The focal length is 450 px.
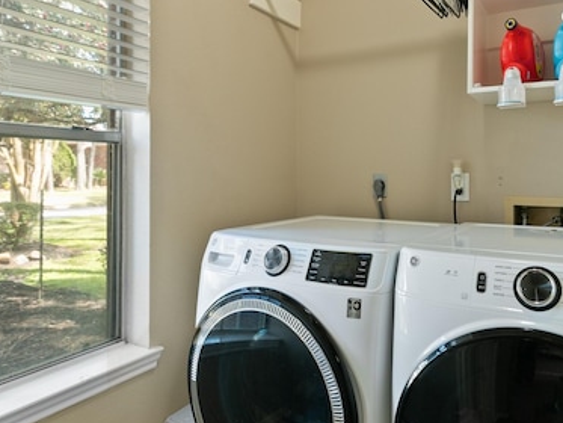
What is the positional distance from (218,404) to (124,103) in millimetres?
957

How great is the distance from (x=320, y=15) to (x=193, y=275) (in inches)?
52.2

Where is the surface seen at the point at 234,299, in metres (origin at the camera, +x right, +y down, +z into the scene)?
(-0.12, 0.25, 1.34)

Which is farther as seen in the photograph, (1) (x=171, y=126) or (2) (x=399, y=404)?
(1) (x=171, y=126)

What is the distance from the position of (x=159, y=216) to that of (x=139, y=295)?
27 centimetres

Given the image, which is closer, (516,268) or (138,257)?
(516,268)

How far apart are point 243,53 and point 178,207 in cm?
71

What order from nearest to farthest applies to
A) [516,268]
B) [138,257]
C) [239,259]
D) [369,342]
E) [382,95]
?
[516,268] < [369,342] < [239,259] < [138,257] < [382,95]

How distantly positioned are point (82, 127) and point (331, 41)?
1158 millimetres

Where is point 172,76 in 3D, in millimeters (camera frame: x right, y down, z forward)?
(-373, -482, 1623)

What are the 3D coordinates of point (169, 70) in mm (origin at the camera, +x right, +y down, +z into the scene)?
(-381, -500, 1611)

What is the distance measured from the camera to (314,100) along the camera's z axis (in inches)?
84.5

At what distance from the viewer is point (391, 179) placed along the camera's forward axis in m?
1.92

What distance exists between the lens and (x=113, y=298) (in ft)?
5.45

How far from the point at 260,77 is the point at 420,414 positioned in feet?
4.86

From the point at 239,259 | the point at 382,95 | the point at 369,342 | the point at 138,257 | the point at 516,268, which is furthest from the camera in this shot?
the point at 382,95

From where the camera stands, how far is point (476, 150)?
66.6 inches

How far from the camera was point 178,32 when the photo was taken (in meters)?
1.63

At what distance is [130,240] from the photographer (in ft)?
5.35

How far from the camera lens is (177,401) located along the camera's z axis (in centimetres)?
175

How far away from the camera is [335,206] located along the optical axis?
2097mm

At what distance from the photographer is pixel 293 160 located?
7.27 feet
